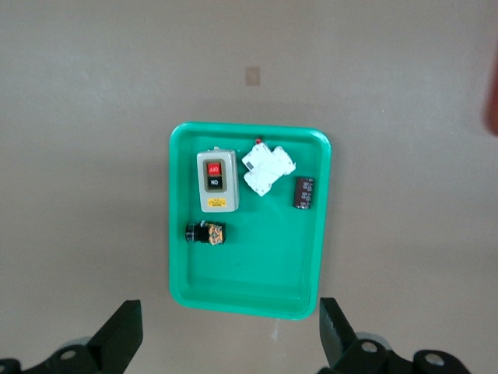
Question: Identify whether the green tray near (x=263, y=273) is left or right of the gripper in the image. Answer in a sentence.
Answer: It's right for the green tray near (x=263, y=273).

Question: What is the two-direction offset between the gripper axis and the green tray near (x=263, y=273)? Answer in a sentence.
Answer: Go 3.1 cm right and 12.2 cm down.

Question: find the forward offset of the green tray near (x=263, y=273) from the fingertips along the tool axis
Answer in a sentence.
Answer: It's 37.6 cm.

